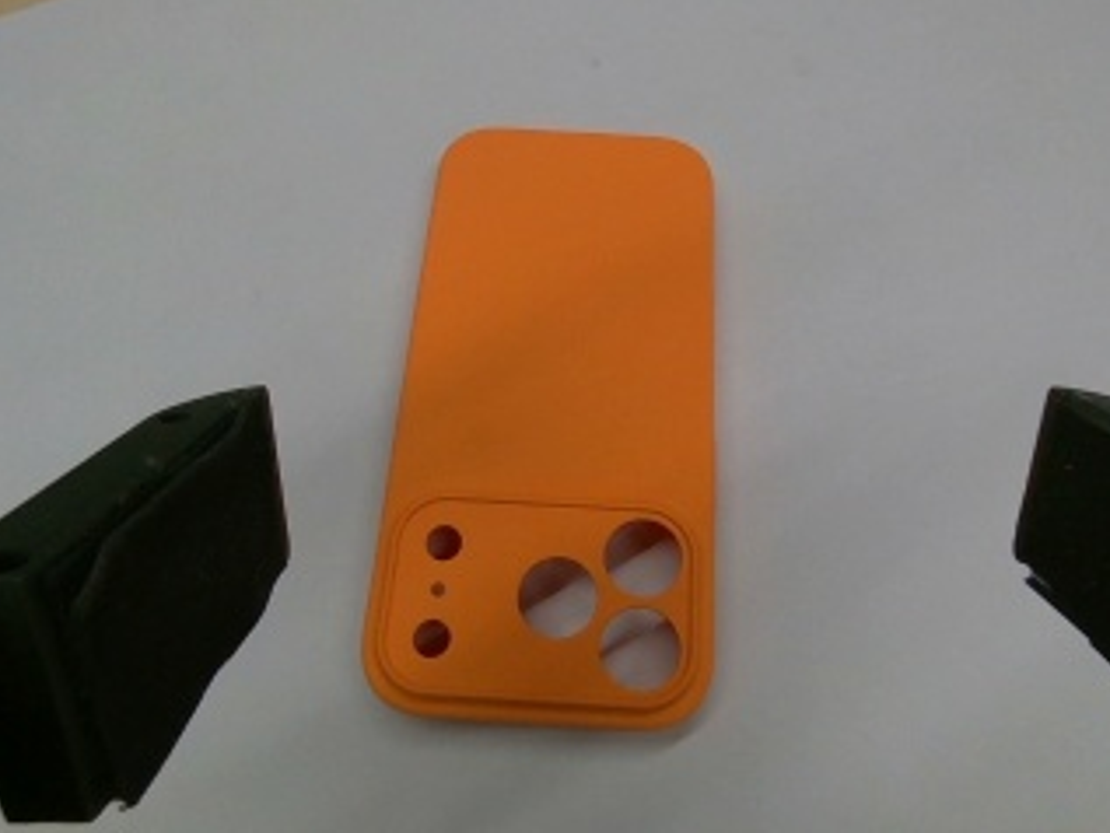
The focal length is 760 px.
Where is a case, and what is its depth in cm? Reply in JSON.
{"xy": [562, 428], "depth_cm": 17.9}
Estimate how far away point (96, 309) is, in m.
0.200
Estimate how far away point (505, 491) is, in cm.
17.3
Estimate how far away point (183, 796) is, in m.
0.158
